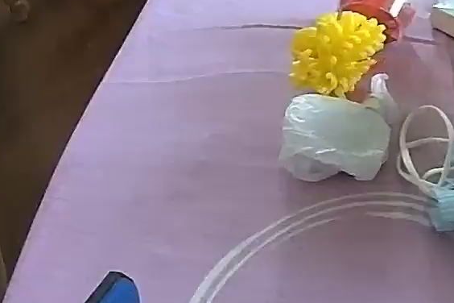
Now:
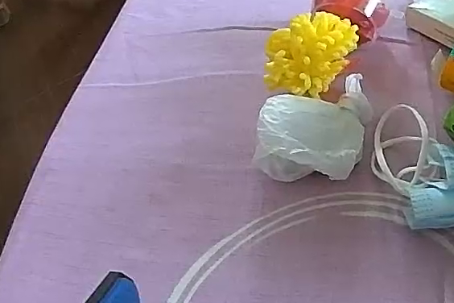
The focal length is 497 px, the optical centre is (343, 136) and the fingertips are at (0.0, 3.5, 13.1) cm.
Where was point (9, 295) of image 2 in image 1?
[31, 289]
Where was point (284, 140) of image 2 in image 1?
[310, 139]
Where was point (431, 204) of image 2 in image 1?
out of view
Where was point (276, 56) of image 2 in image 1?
[302, 55]
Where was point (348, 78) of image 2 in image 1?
[374, 78]
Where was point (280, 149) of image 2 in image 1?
[306, 149]
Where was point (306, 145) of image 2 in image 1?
[332, 145]
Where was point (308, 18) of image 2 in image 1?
[335, 18]
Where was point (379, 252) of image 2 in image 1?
[404, 253]
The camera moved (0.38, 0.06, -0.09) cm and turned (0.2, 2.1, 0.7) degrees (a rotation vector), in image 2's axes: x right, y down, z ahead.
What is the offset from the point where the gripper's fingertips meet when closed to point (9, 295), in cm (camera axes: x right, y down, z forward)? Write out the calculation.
Same point in image 1: (31, 289)
Lens distortion: too large to triangulate
Estimated depth ≈ 19.0 cm
Right of the camera ≈ -16.1 cm
Down from the camera ≈ 7.6 cm
From the fingertips = (right, down, depth) − fingertips = (-16.1, 7.6, 19.0) − (0.0, 3.5, 13.1) = (-16.1, 4.1, 5.9) cm
Between the fingers? no
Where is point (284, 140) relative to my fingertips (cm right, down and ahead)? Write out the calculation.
Same point in image 1: (310, 139)
Lens distortion: small
Corrected for the turn = (310, 139) rotated by (-0.2, -2.1, -0.7) degrees = (292, 141)
Parallax in x = 292 − 284 = 8 px, too small to triangulate
Estimated depth ≈ 22.0 cm
Right of the camera = (x − centre x) × depth ÷ focal length = (284 − 343) × 22.0 ÷ 497 = -2.6 cm
Down from the camera = (y − centre y) × depth ÷ focal length = (140 − 136) × 22.0 ÷ 497 = 0.2 cm
From the fingertips = (right, down, depth) − fingertips = (-2.6, 0.2, 22.0) − (0.0, 3.5, 13.1) = (-2.6, -3.3, 8.9) cm
Between the fingers? no
